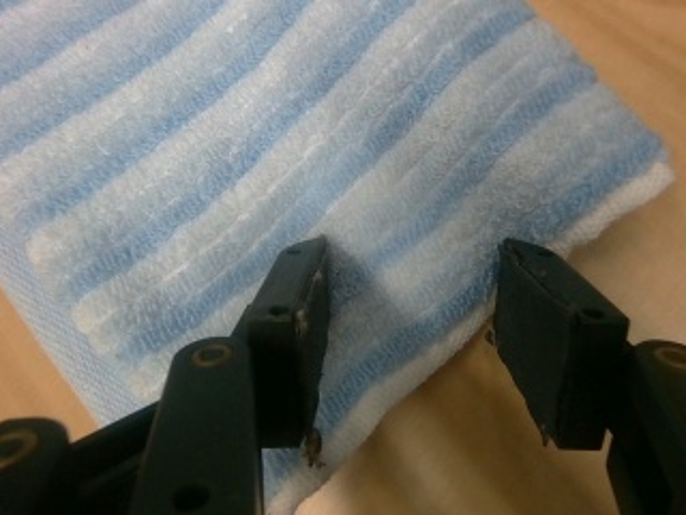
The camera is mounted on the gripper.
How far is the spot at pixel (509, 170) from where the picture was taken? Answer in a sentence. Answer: From the look of it, the spot at pixel (509, 170) is 9.6 centimetres from the camera.
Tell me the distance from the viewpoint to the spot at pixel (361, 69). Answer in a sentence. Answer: Looking through the camera, the spot at pixel (361, 69) is about 11.0 centimetres away.
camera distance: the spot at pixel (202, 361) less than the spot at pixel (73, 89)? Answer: yes
